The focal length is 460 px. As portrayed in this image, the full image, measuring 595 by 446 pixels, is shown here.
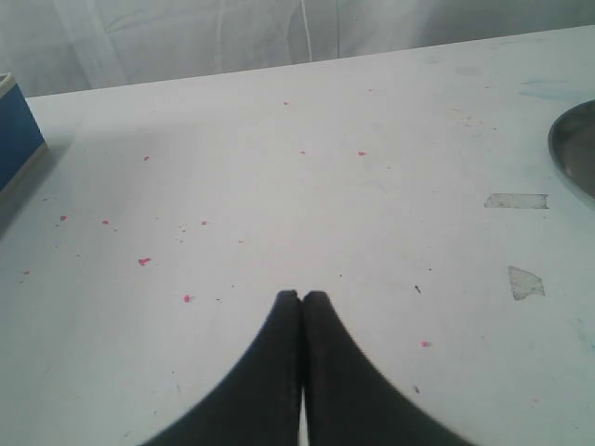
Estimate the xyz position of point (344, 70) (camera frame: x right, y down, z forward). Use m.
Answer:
(0.070, -0.192, 0.666)

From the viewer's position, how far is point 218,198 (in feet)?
1.40

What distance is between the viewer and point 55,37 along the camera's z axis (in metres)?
0.71

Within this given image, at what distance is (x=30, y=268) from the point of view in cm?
37.5

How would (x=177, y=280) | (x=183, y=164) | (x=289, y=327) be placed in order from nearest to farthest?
(x=289, y=327), (x=177, y=280), (x=183, y=164)

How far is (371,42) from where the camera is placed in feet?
2.44

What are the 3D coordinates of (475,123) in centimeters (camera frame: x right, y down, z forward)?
(19.3, -8.5, 49.7)

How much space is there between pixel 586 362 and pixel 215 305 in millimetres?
230

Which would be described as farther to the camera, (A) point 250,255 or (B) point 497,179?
(B) point 497,179

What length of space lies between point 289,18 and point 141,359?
58.0 centimetres

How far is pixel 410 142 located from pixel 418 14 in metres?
0.35

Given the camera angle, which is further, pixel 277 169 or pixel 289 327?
pixel 277 169

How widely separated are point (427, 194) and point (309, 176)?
11.1 cm

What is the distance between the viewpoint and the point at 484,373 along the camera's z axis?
26.2cm

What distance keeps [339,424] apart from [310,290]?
0.26 meters

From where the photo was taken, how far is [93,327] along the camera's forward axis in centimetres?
31.9

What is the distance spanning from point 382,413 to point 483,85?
58.0 cm

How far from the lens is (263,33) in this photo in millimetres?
730

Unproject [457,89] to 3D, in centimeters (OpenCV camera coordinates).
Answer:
(20.1, -14.0, 57.3)

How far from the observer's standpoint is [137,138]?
21.36 inches

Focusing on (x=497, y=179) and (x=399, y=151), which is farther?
(x=399, y=151)

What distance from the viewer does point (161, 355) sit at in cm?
29.4

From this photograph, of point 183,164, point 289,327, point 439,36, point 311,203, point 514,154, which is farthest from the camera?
point 439,36
